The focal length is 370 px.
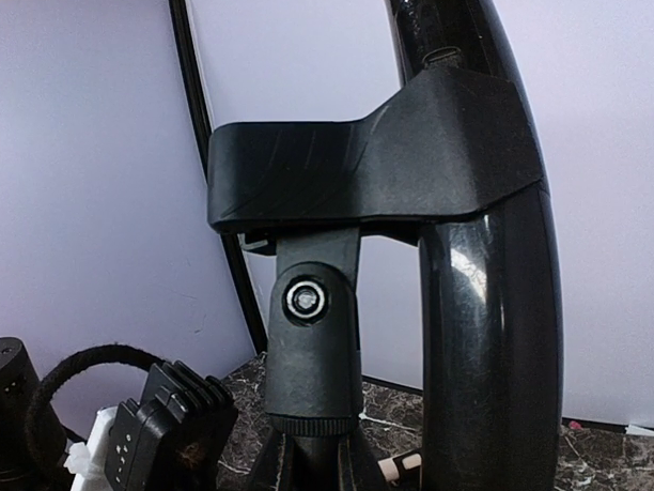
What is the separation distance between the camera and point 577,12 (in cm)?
30.1

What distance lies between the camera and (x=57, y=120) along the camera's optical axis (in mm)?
538

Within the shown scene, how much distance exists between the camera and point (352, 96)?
0.540m

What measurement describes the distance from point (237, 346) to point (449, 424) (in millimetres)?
872

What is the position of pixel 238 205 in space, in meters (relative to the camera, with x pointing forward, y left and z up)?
(0.081, 0.020, 0.009)

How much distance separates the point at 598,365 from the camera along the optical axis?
40.9 centimetres

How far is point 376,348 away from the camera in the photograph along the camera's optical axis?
674mm

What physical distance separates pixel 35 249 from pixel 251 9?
2.002 ft

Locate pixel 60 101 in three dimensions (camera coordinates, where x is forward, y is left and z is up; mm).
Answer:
(538, 511, 282)

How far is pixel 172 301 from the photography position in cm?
74.7

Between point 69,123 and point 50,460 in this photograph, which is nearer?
point 50,460

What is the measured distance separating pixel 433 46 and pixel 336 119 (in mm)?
512

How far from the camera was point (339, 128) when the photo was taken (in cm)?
8.6

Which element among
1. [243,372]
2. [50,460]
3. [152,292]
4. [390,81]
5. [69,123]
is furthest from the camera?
[243,372]

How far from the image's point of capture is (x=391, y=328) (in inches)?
25.07

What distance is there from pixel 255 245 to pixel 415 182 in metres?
0.043

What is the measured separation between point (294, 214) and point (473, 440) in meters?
0.065

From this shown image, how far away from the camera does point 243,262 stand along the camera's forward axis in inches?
33.94

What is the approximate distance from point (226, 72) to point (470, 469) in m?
0.795

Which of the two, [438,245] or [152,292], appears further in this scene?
[152,292]

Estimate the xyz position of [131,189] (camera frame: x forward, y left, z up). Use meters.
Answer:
(0.672, 0.398, 0.115)

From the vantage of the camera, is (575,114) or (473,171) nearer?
(473,171)

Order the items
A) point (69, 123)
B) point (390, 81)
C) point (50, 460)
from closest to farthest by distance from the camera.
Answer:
point (50, 460) → point (390, 81) → point (69, 123)
